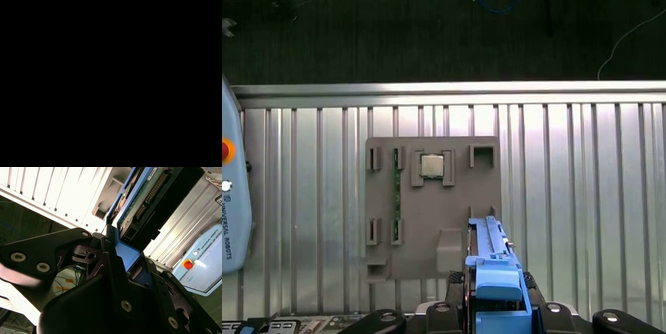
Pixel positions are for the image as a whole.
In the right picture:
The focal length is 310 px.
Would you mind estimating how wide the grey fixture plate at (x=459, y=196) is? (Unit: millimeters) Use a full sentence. The real-world width of the grey fixture plate at (x=459, y=196) is close to 190 mm.
